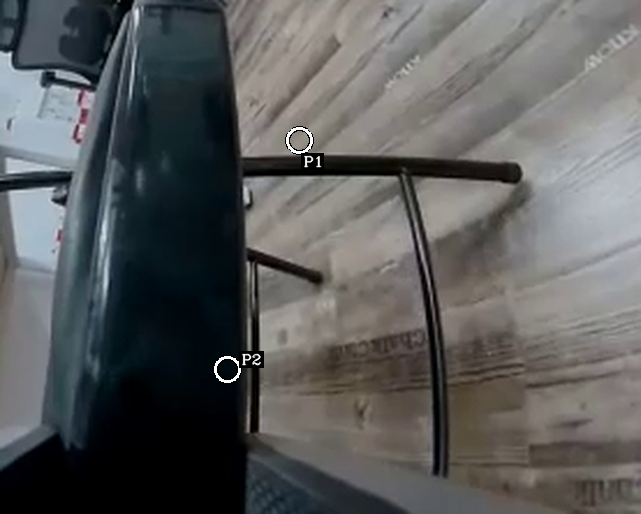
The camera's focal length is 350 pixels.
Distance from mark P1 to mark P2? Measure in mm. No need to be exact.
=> 848 mm
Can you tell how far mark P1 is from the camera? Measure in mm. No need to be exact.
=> 875 mm
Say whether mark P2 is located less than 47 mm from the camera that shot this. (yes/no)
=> no
